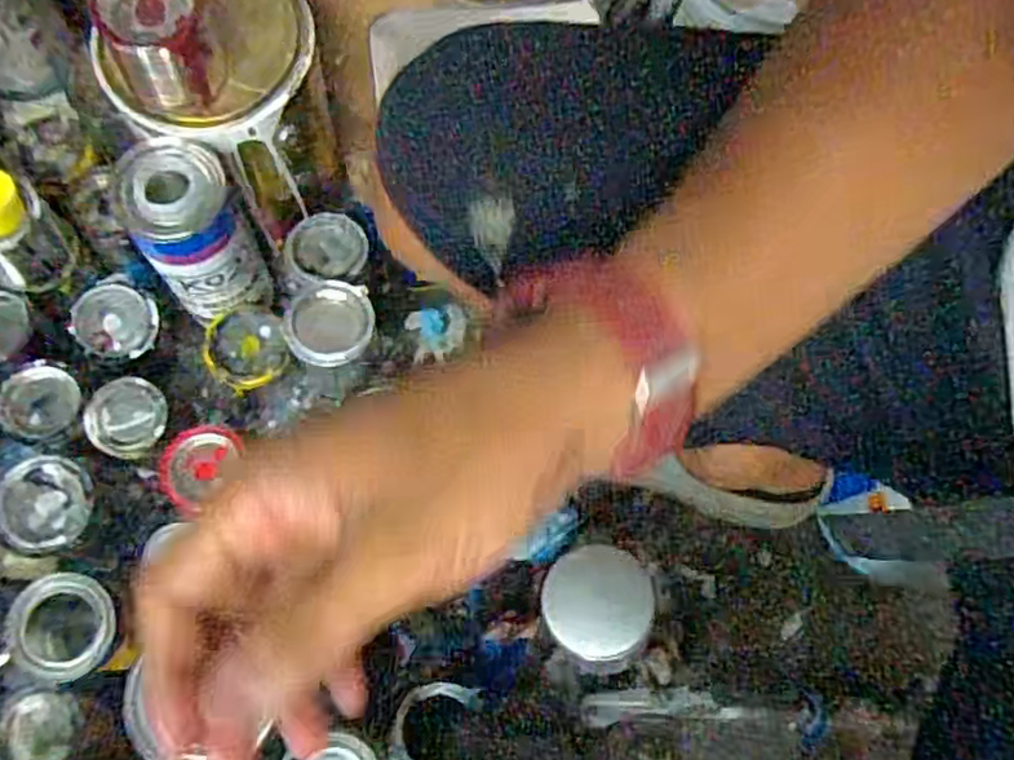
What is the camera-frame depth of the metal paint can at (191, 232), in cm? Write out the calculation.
Edges: (142, 141), (223, 315)
Real span across the line of sight ≈ 15.3 cm
Span in the image = √((223 - 142)² + (315 - 141)²) = 192 px
Focal length ≈ 800 px
Distance from the camera = focal length · real span / span in the image = 800 · 15.3 / 192 = 63.8 cm
